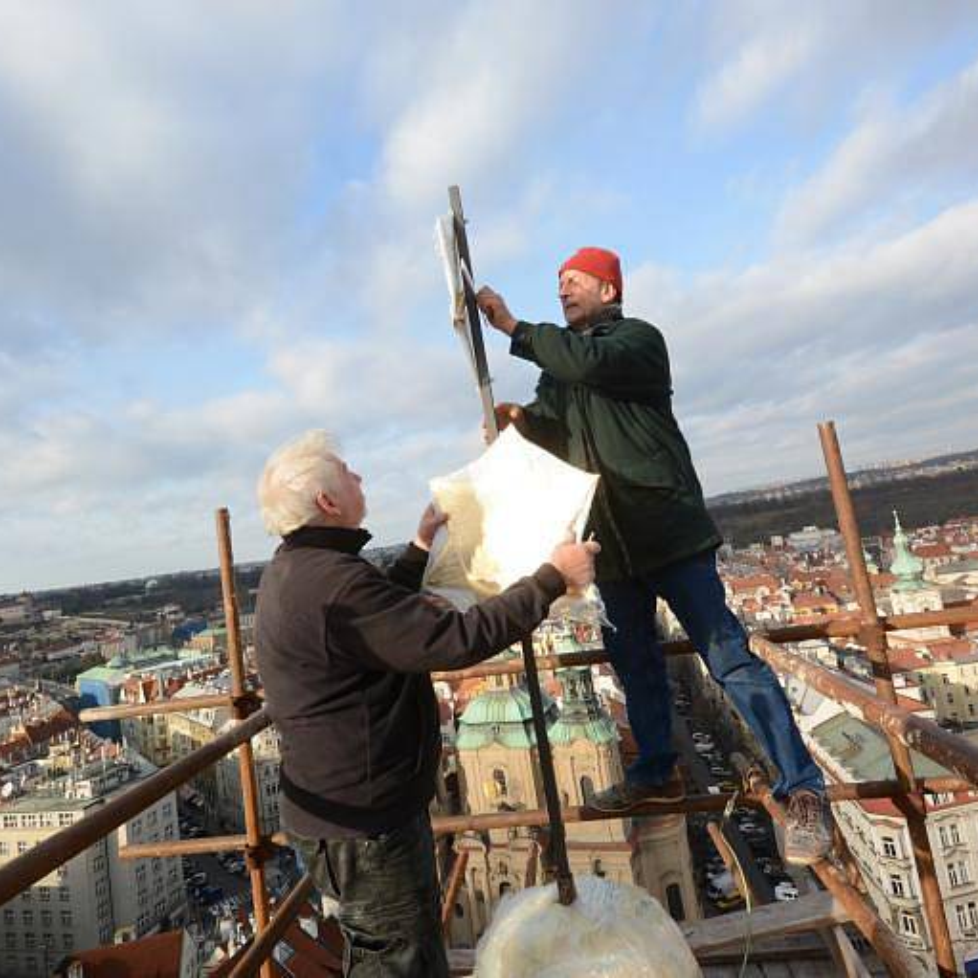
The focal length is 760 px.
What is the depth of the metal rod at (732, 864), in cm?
349.0
